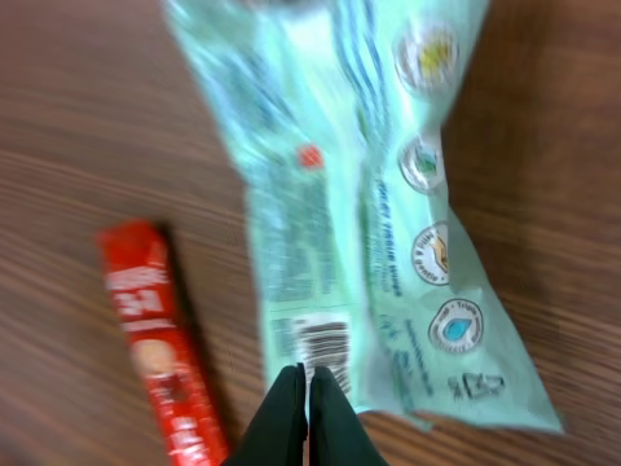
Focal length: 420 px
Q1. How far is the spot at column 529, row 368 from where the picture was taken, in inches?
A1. Maybe 4.6 inches.

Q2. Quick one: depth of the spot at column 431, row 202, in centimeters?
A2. The depth is 11.2 centimeters.

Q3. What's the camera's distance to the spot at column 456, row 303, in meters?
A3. The spot at column 456, row 303 sits about 0.117 meters away.

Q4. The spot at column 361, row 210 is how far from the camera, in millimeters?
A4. 120 millimeters or so.

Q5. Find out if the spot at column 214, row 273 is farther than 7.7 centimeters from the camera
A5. yes

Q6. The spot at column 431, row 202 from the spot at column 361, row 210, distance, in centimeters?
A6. About 1.9 centimeters, straight-line.

